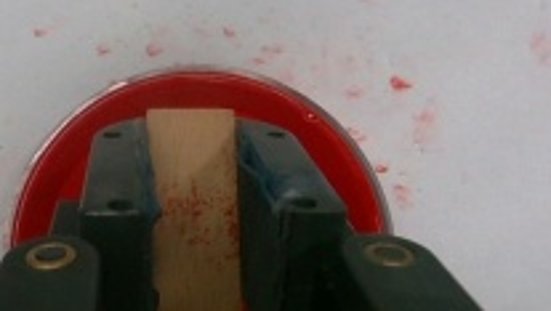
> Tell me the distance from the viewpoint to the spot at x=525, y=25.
Around 150 mm.
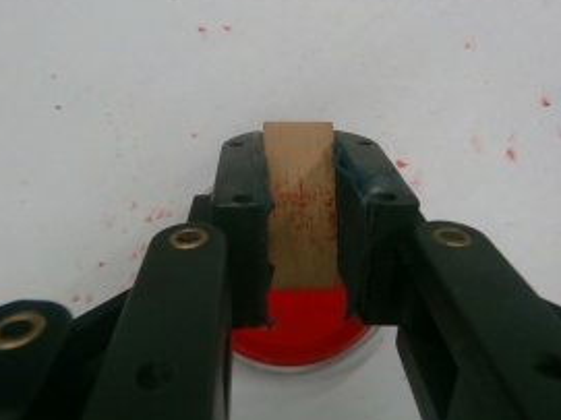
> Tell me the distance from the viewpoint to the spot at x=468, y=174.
Around 183 mm.
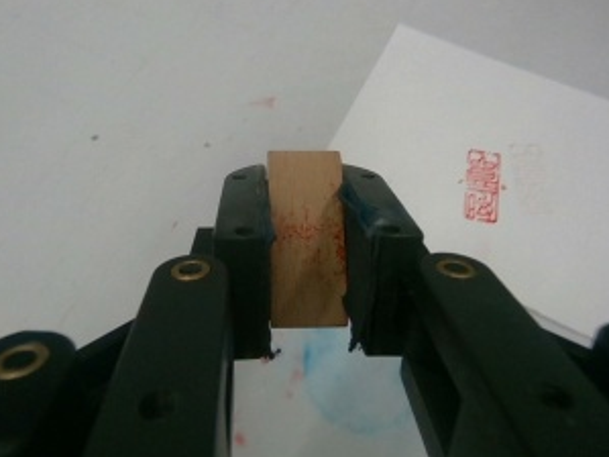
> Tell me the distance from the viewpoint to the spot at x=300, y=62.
Around 212 mm.
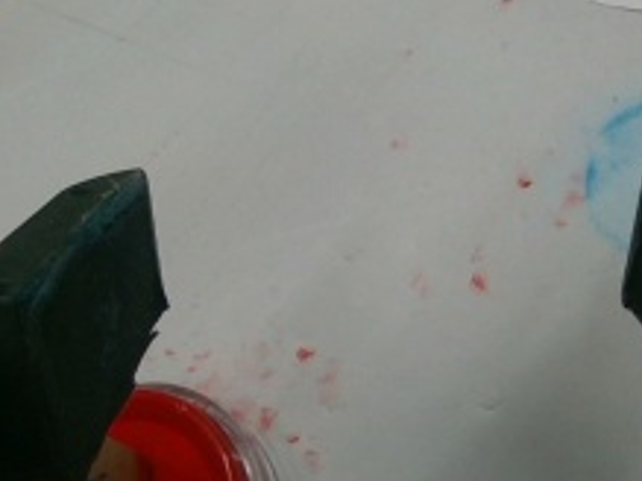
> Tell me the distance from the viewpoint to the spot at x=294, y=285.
Around 169 mm.
